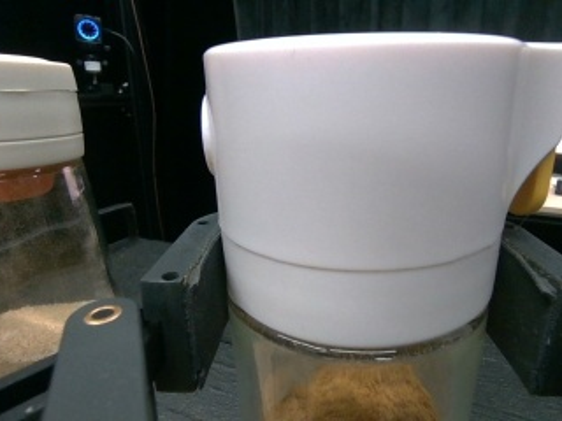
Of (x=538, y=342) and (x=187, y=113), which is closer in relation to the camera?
(x=538, y=342)

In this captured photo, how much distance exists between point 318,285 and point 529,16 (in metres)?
2.08

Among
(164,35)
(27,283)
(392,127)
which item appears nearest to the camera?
(392,127)

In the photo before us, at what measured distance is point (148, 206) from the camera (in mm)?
1410

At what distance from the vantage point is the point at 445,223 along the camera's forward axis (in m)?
0.06

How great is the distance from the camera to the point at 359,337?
70 millimetres

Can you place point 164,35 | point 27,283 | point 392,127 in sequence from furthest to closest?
point 164,35, point 27,283, point 392,127

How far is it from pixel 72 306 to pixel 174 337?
104 mm

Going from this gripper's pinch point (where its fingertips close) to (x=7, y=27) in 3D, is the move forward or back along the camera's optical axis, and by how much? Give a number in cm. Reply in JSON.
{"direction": "forward", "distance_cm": 88.2}

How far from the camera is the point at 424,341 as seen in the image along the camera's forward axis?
0.07 m

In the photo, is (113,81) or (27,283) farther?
(113,81)

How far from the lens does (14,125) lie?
0.453 ft

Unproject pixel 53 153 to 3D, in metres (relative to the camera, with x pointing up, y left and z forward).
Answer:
(0.021, 0.083, 0.147)

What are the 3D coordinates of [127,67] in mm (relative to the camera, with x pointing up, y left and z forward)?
(457, 485, 1261)

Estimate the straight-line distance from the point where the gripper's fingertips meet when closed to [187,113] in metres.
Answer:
1.31

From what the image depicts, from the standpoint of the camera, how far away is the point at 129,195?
1.40m

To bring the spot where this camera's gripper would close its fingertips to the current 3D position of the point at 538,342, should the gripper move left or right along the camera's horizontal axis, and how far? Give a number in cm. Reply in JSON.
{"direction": "right", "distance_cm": 3.1}

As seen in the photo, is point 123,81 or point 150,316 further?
point 123,81

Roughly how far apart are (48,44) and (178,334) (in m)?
1.26

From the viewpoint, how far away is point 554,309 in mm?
66

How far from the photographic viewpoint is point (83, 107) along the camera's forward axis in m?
1.21

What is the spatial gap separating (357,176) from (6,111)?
13.2 centimetres

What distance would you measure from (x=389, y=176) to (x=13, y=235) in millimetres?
141

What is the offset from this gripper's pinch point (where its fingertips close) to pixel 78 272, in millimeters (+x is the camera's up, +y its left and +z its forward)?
(-16, 101, 49)

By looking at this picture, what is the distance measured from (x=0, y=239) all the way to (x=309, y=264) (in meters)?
0.13

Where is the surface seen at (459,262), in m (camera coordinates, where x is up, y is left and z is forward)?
(-0.010, -0.033, 0.067)

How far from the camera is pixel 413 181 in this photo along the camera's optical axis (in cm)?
6.0
